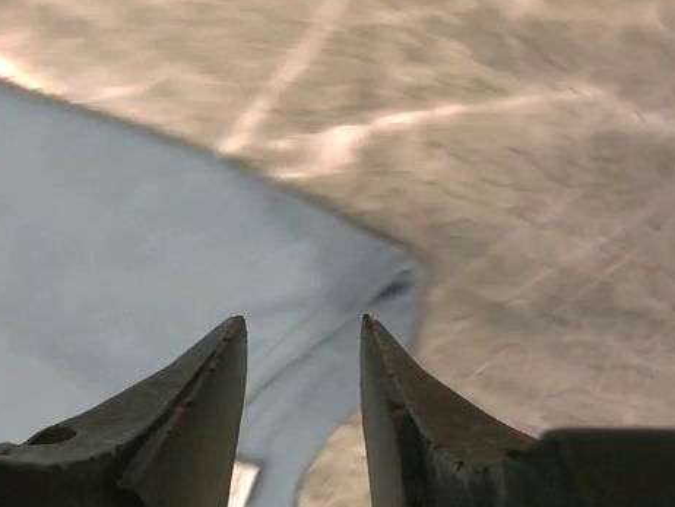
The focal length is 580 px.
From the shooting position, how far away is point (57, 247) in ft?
0.694

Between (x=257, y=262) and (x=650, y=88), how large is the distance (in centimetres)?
13.5

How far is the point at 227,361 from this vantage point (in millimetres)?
121

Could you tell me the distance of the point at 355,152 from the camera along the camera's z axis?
0.612 ft

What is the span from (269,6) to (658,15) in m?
0.111

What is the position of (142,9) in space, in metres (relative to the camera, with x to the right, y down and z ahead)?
(-0.061, -0.077, 0.178)

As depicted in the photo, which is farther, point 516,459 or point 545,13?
point 545,13

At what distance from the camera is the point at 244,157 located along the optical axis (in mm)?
191

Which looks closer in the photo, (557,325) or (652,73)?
(652,73)

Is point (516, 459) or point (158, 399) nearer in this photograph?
point (516, 459)

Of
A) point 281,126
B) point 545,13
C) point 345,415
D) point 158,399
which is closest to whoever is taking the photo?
point 158,399

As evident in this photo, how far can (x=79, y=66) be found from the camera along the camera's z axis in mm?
187

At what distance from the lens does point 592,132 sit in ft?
0.576

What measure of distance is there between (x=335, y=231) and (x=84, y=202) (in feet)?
0.299

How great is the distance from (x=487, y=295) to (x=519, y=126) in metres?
0.057

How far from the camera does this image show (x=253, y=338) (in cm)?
21.5

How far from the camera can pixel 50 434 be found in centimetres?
7.5

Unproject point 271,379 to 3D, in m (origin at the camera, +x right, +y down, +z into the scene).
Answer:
(-0.026, 0.048, 0.221)

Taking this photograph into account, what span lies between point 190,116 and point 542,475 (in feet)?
0.575

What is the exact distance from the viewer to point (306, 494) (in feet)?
0.785

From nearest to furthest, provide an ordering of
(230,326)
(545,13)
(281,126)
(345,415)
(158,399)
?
(158,399)
(230,326)
(545,13)
(281,126)
(345,415)

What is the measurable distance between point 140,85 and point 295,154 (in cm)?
5.6

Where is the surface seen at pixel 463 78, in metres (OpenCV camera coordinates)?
(0.038, -0.053, 0.175)
